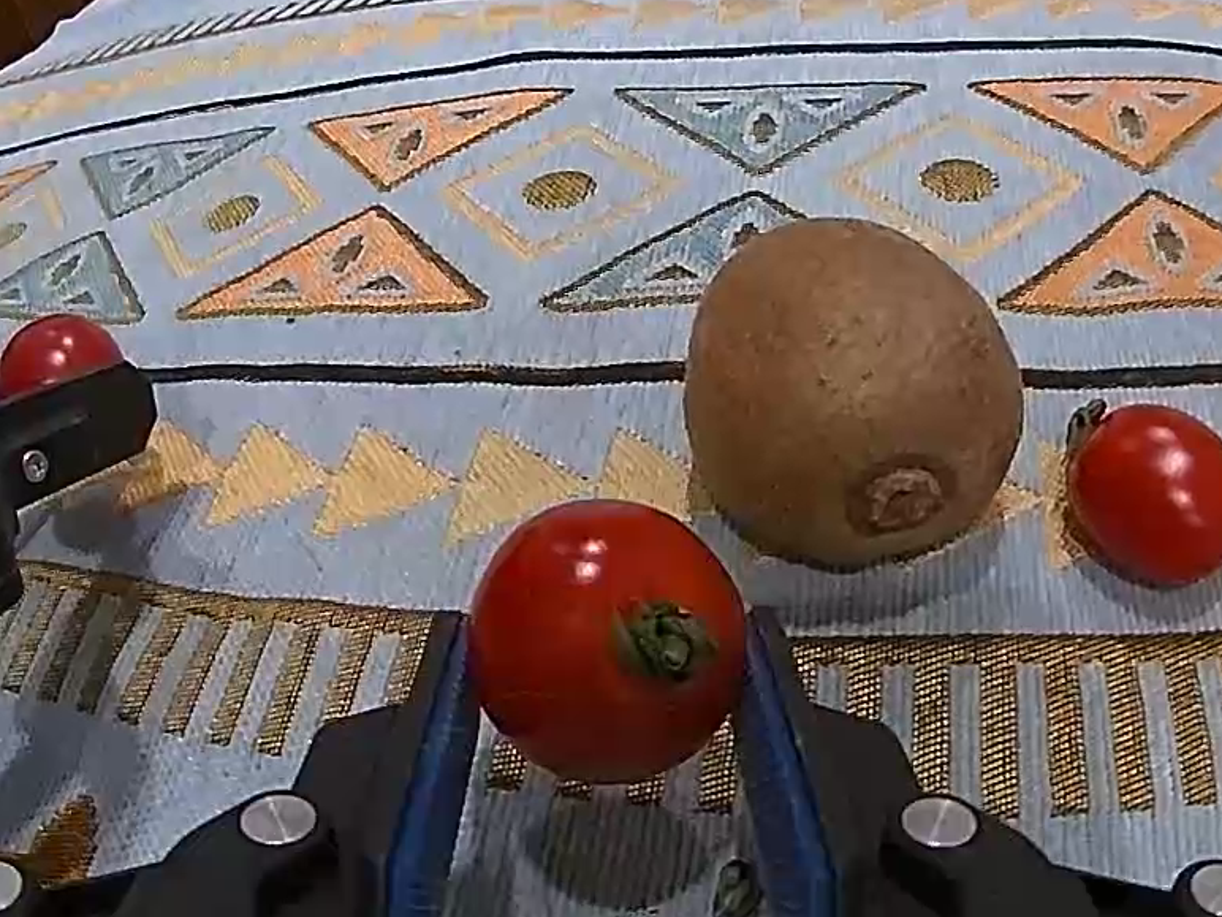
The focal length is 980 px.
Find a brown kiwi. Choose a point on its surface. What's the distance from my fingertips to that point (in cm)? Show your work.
Where the fingertips would meet: pixel (600, 670), depth ≈ 12.9 cm
Brown kiwi: pixel (850, 380), depth ≈ 13.4 cm
Ahead = object depth − fingertip depth = 13.4 − 12.9 = 0.5 cm
Right of the fingertips ≈ 3.5 cm
Down from the fingertips ≈ -3.9 cm
Straight-line distance = √(ahead² + right² + down²) = √(0.5² + 3.5² + (-3.9)²) = 5.3 cm
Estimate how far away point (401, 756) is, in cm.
9.0
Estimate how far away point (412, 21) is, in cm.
33.2
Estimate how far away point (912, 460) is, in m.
0.13
